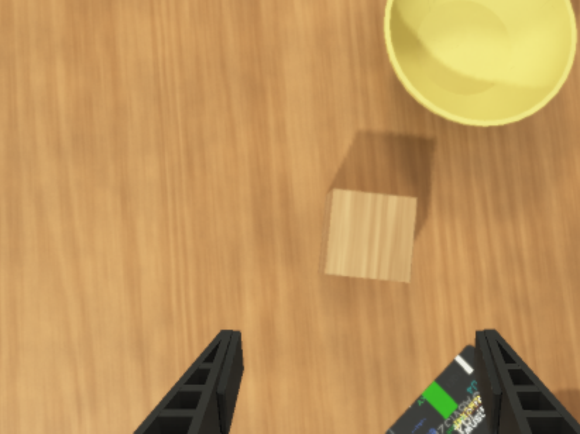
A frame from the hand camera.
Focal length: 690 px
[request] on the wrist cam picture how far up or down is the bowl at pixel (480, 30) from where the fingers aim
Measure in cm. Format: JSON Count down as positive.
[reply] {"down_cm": -2.5}
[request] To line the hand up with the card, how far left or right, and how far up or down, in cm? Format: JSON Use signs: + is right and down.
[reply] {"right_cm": 5.7, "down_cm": 17.8}
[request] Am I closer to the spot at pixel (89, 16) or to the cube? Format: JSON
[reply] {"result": "cube"}
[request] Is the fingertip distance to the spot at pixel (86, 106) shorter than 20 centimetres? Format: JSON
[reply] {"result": false}
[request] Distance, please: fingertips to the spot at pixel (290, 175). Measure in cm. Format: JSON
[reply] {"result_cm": 25.5}
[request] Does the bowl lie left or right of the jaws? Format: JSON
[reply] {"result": "right"}
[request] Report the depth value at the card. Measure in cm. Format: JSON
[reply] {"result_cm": 41.7}
